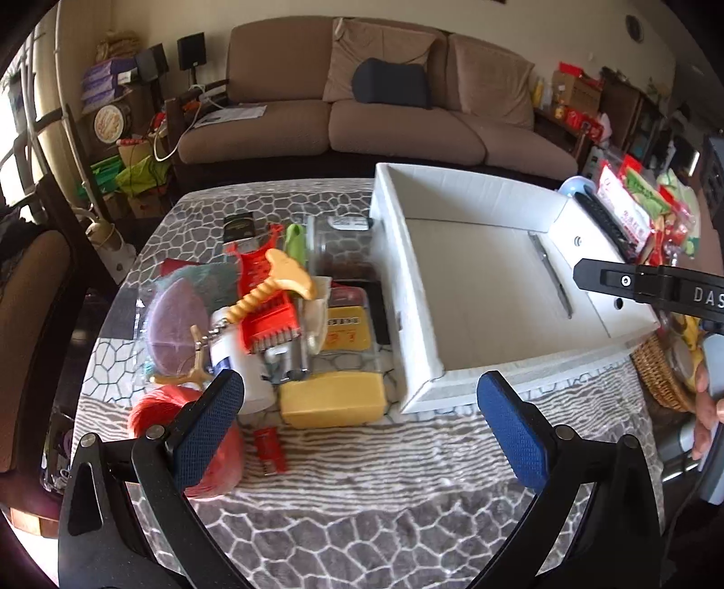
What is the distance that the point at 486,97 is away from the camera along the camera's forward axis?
1.116 metres

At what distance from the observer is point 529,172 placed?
39.66 inches

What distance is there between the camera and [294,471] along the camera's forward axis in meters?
0.211

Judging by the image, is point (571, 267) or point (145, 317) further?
point (571, 267)

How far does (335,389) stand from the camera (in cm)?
20.8

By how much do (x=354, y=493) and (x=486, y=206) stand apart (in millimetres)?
450

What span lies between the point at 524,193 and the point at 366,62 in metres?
1.084

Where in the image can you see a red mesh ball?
(225, 463)

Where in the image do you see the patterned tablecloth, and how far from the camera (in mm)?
(362,520), 184 mm

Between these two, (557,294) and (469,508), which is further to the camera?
(557,294)

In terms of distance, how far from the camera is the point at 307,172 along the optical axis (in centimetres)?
95.9

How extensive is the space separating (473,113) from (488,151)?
44.8 centimetres

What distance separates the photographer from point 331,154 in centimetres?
92.0

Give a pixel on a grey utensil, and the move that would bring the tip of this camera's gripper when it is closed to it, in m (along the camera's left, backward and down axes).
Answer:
(549,271), offset (-0.326, -0.269, -0.070)

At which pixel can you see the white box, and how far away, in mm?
(452, 290), 358 mm

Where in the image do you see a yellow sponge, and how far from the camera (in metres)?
(332, 405), 0.200 metres

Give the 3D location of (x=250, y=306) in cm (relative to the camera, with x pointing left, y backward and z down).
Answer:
(9.2, -22.1, 1.2)

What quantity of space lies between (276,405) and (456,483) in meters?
0.191

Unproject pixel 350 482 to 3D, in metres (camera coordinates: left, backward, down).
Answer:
(0.008, -0.208, 0.170)

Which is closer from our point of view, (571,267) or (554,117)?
(571,267)

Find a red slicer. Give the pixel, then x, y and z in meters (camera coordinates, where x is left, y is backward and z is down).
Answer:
[267, 308], at (0.080, -0.232, 0.014)

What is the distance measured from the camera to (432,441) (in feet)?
0.776

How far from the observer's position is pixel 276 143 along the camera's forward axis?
85.9 centimetres
